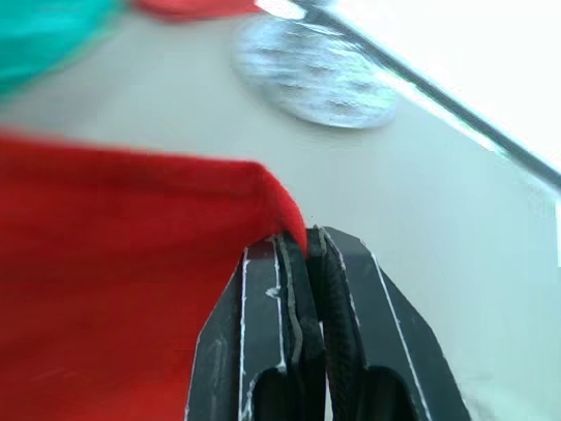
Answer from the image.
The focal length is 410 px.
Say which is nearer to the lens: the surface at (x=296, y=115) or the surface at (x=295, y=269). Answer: The surface at (x=295, y=269).
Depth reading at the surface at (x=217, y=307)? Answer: ~68 mm.
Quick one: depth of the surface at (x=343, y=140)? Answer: ~462 mm.
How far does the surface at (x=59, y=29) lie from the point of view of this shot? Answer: ~382 mm.
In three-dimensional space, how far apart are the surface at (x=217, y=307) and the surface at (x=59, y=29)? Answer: ~424 mm.
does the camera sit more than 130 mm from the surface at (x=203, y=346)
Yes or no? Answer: No.
